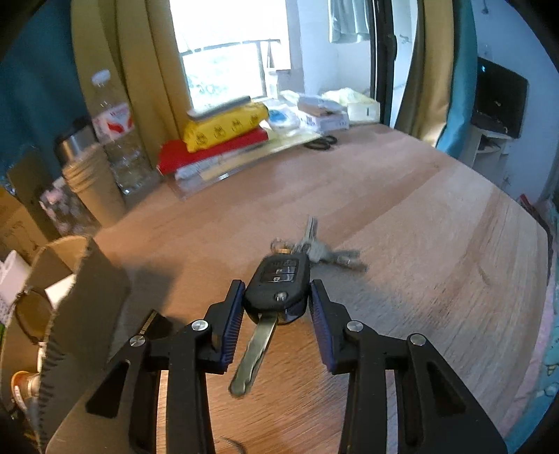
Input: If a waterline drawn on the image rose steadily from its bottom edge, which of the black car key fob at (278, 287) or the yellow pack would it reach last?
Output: the yellow pack
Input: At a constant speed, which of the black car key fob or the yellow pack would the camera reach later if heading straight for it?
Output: the yellow pack
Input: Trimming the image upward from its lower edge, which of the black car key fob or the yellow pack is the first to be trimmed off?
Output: the black car key fob
